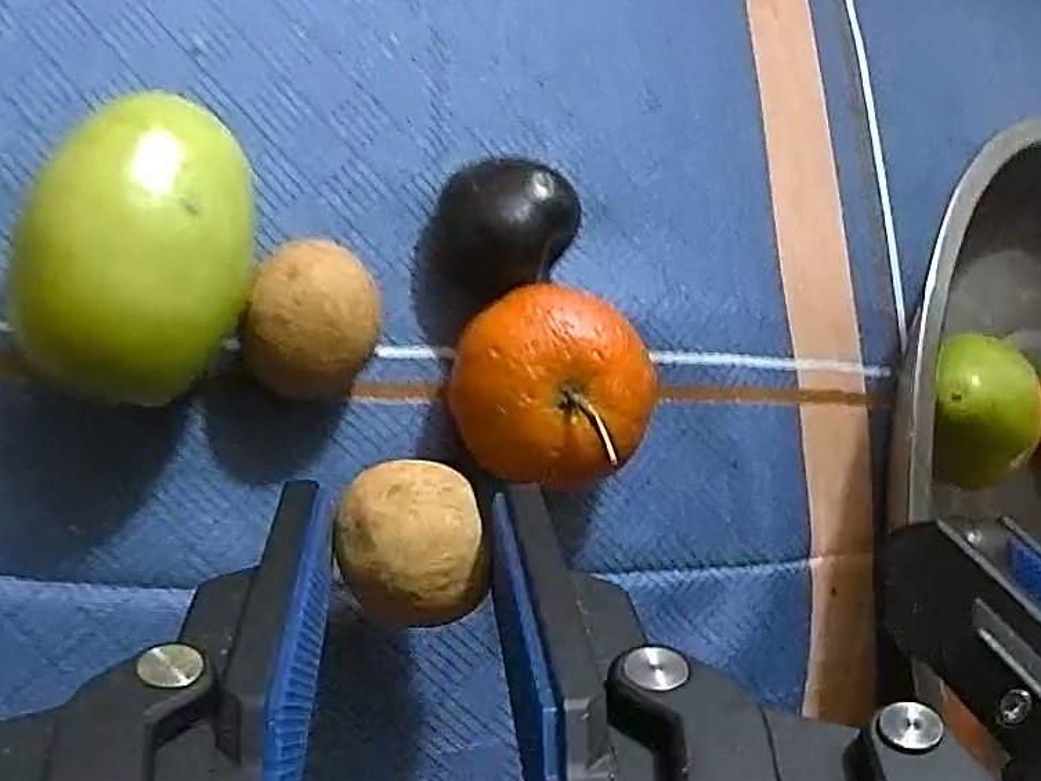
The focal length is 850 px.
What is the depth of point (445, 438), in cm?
15.7
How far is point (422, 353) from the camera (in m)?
0.160
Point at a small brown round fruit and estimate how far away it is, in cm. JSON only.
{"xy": [404, 521], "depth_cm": 11.5}
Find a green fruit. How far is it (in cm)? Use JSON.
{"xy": [136, 228], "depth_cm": 11.7}
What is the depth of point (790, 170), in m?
0.200
